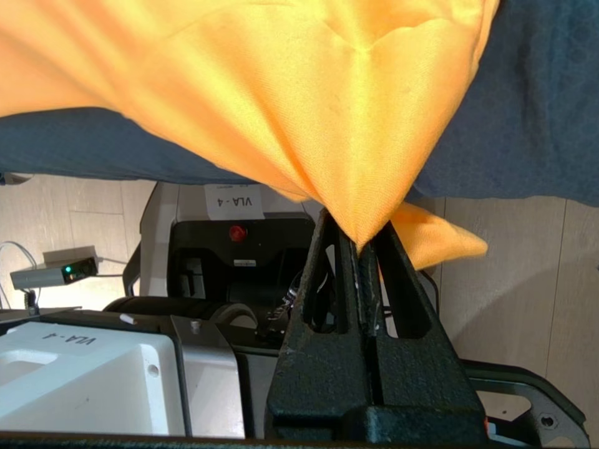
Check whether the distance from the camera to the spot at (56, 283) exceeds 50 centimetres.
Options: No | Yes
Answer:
Yes
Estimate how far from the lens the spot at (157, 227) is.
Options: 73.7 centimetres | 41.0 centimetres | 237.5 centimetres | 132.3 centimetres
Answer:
73.7 centimetres
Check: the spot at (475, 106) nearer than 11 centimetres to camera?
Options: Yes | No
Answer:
No
